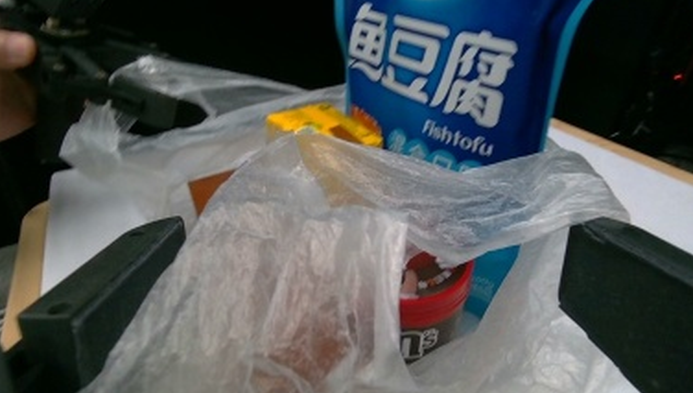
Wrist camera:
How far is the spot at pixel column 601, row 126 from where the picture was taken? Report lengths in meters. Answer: 1.426 m.
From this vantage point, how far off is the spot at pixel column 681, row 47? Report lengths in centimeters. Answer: 155.5 cm.
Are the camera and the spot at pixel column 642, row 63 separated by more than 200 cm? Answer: No.
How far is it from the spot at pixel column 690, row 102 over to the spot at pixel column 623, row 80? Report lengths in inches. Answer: 22.0 in.
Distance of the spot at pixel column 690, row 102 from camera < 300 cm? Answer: Yes.
